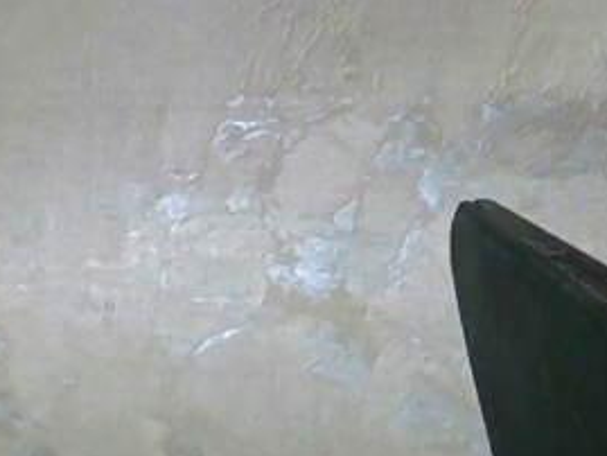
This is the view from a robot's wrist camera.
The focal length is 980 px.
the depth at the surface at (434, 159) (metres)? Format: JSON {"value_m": 0.278}
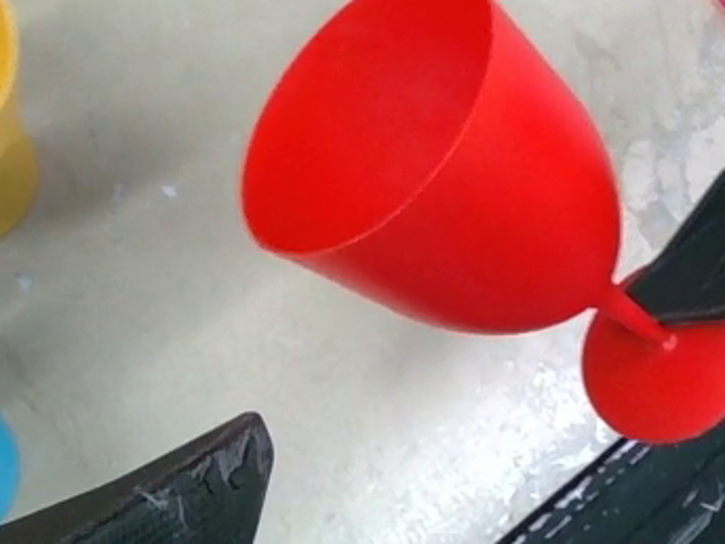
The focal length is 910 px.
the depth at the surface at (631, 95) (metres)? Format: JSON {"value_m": 0.515}
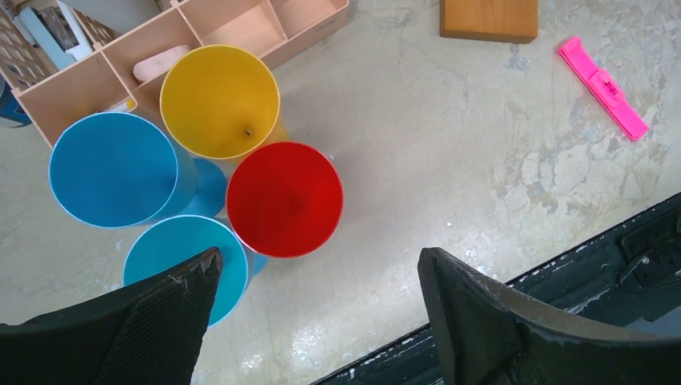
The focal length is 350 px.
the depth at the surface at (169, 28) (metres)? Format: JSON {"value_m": 0.336}
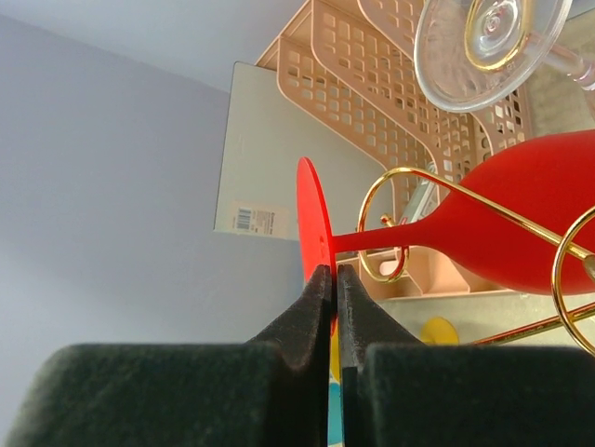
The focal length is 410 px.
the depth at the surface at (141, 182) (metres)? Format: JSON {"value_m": 0.800}
